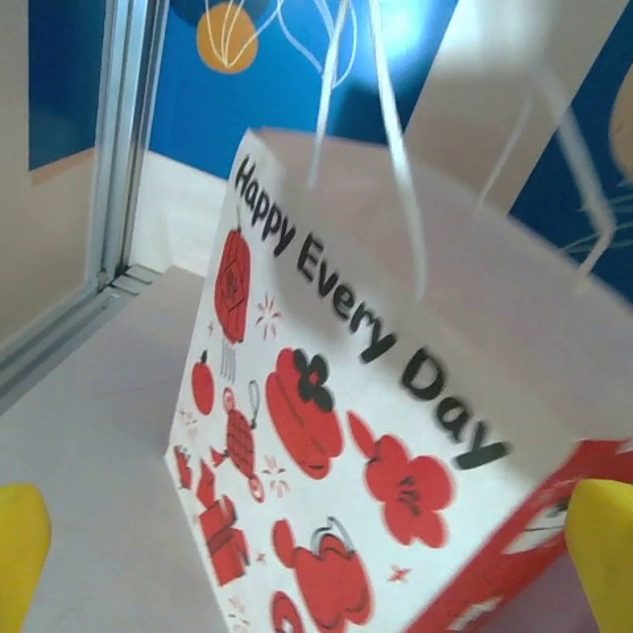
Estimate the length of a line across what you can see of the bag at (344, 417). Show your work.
Real span ≈ 28.2 cm
Edges: (205, 565), (522, 229)
Span in pixels = √((522 - 205)² + (565 - 229)²) = 462 px
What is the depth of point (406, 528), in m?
0.182
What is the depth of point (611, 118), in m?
0.441
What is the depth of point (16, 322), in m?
0.513
